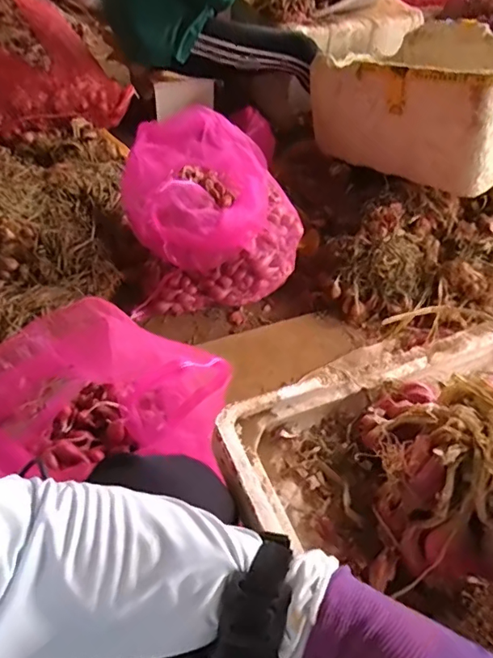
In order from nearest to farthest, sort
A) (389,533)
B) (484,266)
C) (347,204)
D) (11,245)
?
(389,533), (11,245), (484,266), (347,204)

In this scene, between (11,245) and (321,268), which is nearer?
(11,245)

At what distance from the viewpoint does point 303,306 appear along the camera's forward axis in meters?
1.19

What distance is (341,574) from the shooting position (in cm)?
28.9

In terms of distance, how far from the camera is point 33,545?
0.930 feet

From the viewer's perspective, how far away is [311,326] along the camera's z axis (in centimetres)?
109.4

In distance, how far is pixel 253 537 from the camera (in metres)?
0.32

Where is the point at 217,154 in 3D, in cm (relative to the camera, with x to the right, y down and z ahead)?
(-5.9, -36.0, 104.7)

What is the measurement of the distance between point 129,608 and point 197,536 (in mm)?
54

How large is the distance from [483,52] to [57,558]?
65.26 inches

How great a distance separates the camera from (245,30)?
1436 mm

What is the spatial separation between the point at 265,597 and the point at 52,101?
1.34 metres

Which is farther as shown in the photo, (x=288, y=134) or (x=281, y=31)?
(x=288, y=134)

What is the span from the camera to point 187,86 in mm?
1476

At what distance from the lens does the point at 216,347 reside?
0.99m

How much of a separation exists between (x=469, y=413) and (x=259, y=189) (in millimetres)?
672

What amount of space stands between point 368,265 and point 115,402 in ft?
2.02

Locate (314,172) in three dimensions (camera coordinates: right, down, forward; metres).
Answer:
(0.193, -0.442, 1.432)

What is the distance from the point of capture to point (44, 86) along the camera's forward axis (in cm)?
132.0

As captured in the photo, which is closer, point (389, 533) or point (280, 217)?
point (389, 533)

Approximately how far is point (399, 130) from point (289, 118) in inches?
19.95

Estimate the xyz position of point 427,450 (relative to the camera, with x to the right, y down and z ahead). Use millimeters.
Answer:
(140, 94, 393)

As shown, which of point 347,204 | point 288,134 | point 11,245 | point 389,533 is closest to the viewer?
point 389,533
